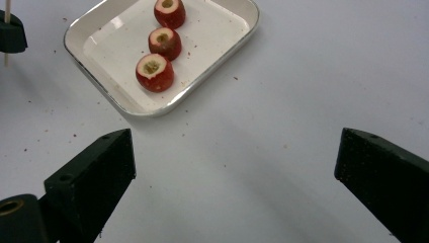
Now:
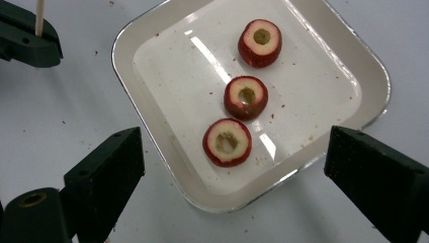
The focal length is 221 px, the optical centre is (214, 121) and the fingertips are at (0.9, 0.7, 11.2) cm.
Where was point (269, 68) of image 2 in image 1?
[182, 27]
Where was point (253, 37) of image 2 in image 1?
[161, 5]
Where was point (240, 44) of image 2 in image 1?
[154, 12]
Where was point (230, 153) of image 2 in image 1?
[154, 72]
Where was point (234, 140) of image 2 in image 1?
[156, 64]
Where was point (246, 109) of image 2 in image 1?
[163, 45]
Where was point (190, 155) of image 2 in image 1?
[131, 93]
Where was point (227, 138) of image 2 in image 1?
[152, 66]
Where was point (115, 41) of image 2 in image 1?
[66, 32]
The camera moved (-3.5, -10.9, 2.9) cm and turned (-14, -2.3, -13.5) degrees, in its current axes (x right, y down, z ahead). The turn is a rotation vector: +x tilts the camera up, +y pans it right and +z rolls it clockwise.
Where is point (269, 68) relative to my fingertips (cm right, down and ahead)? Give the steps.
Same point in image 1: (182, 27)
Lens distortion: small
Corrected for the turn = (182, 27) rotated by (14, 2.3, 13.5) degrees = (220, -50)
Shift in y = -50 - 68 = -118 px
Pixels from centre = -50 - 121 = -171 px
Depth = (focal length * move down - pixels from centre * move ahead) / shift = (221 * (-10.9) - (-171) * 2.9) / (-118) = (-2408.9 - (-495.9)) / (-118) = -1913 / (-118) = 16.2 cm
Right of the camera = (x - centre x) * depth / focal length = (269 - 214) * 16.2 / 221 = 4.0 cm
Down from the camera = (y - centre y) * depth / focal length = (68 - 121) * 16.2 / 221 = -3.9 cm
Offset = (right, down, depth) - fingertips = (4.0, -3.9, 16.2) - (0.9, 0.7, 11.2) = (3.1, -4.6, 5.0) cm
Between the fingers? no
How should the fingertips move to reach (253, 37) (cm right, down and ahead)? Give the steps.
Same point in image 1: (161, 5)
Lens distortion: small
Corrected for the turn = (161, 5) rotated by (14, 2.3, 13.5) degrees = (202, -85)
Shift in y = -85 - 37 = -122 px
Pixels from centre = -85 - 121 = -206 px
Depth = (focal length * move down - pixels from centre * move ahead) / shift = (221 * (-10.9) - (-206) * 2.9) / (-122) = (-2408.9 - (-597.4)) / (-122) = -1811.5 / (-122) = 14.8 cm
Right of the camera = (x - centre x) * depth / focal length = (253 - 214) * 14.8 / 221 = 2.6 cm
Down from the camera = (y - centre y) * depth / focal length = (37 - 121) * 14.8 / 221 = -5.6 cm
Offset = (right, down, depth) - fingertips = (2.6, -5.6, 14.8) - (0.9, 0.7, 11.2) = (1.7, -6.3, 3.6) cm
Between the fingers? no
